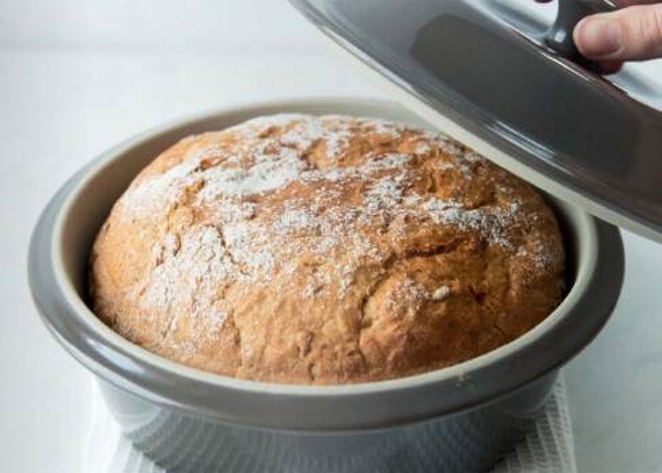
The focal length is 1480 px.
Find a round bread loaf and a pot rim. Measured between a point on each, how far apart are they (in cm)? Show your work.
Round bread loaf: pixel (326, 253), depth ≈ 65.7 cm
Pot rim: pixel (314, 400), depth ≈ 60.0 cm
Offset across the image ≈ 5.9 cm
Depth offset = 65.7 - 60.0 = 5.7 cm
Total distance = sqrt(offset across the image^2 + depth offset^2) = sqrt(5.9^2 + 5.7^2) = 8.2 cm
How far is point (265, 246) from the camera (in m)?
0.663
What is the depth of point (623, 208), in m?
0.617
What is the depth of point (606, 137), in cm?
62.3
